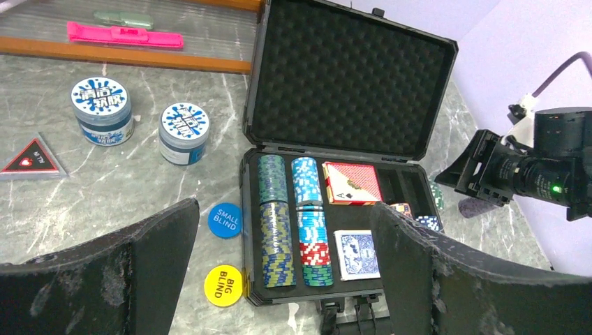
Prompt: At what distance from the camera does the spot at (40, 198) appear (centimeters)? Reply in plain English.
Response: The camera sees the spot at (40, 198) at a depth of 35.6 cm.

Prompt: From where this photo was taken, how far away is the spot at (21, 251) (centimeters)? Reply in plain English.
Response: Seen from the camera, the spot at (21, 251) lies at a depth of 32.8 cm.

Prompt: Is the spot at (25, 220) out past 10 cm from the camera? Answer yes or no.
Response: yes

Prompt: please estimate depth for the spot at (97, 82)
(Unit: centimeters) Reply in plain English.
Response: Looking through the camera, the spot at (97, 82) is about 37.3 cm away.

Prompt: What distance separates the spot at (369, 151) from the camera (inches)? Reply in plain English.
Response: Measured from the camera, the spot at (369, 151) is 20.5 in away.

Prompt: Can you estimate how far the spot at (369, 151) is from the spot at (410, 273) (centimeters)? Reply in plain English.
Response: Measured in 3D, the distance from the spot at (410, 273) to the spot at (369, 151) is 44.0 cm.

